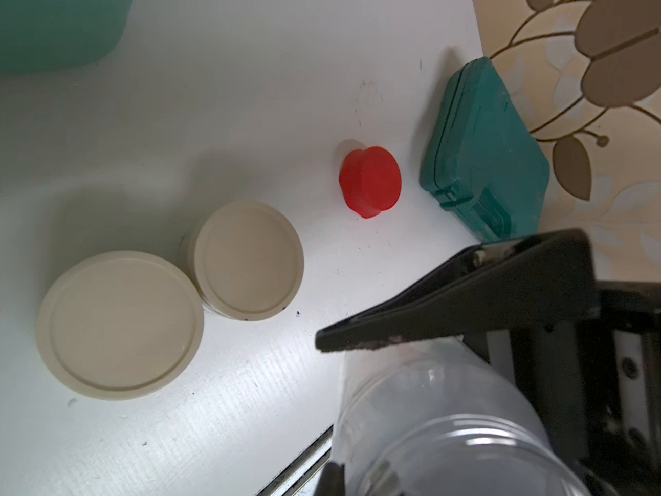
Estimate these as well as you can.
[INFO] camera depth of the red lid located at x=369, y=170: 362 millimetres
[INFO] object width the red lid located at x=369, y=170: 70 millimetres
